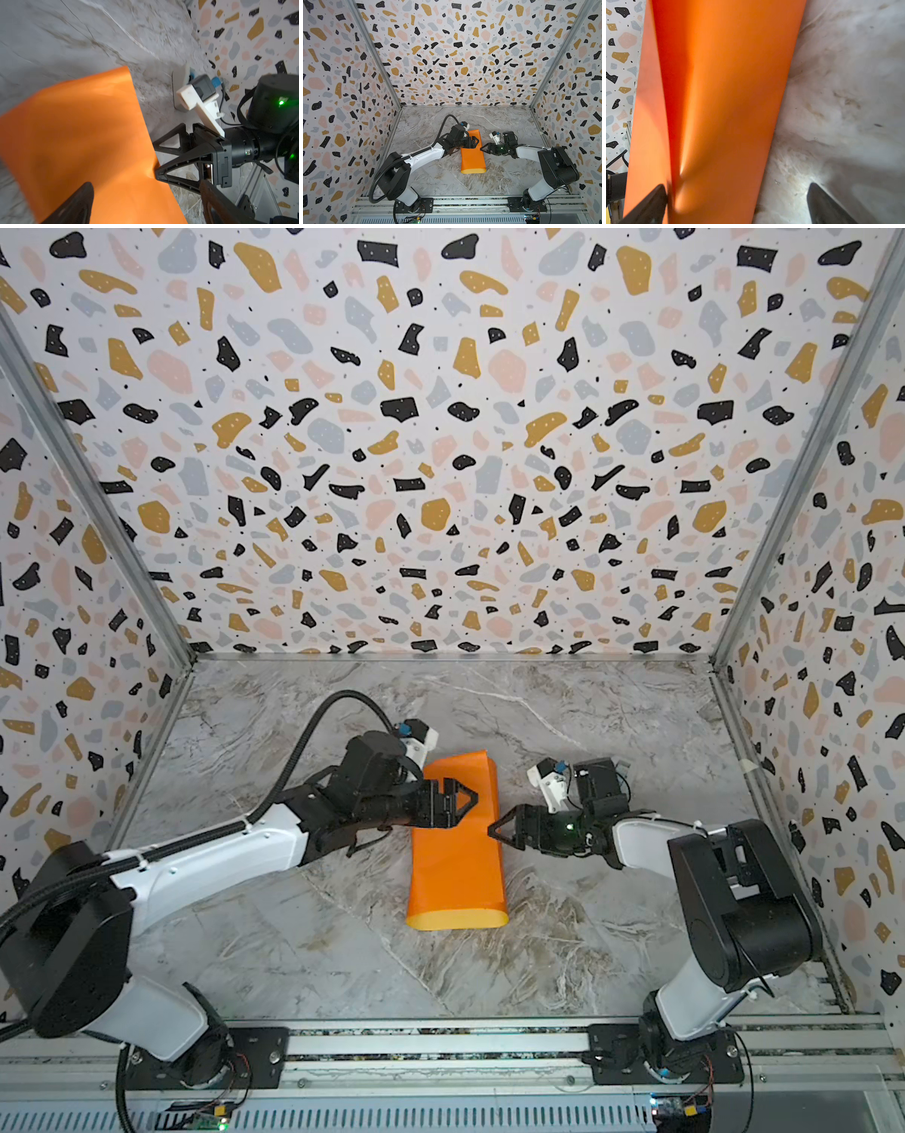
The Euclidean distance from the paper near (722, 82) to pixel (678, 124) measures 1.3 inches.
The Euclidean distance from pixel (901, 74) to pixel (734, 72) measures 3.3 inches.
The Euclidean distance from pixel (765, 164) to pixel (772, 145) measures 0.6 inches.
